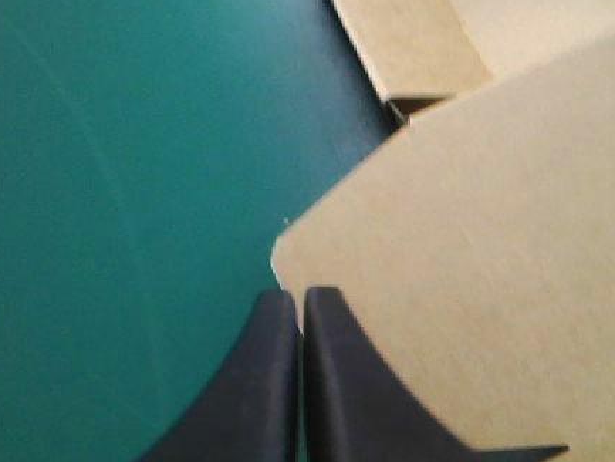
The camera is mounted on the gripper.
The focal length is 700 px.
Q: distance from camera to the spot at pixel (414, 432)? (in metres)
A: Approximately 0.079 metres.
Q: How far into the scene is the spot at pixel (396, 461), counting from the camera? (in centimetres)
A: Approximately 7.2 centimetres.
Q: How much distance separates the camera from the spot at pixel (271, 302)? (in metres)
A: Approximately 0.113 metres.
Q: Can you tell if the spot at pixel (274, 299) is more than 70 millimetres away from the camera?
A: Yes.
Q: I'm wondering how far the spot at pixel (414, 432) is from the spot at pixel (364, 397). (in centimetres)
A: Approximately 0.8 centimetres.
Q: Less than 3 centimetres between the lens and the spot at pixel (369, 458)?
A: No.
